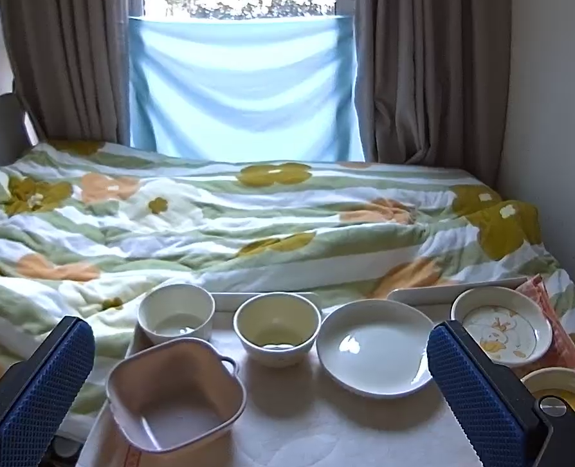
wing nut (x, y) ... Not in the image
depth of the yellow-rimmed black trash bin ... Can't see any yellow-rimmed black trash bin
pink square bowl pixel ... column 176, row 402
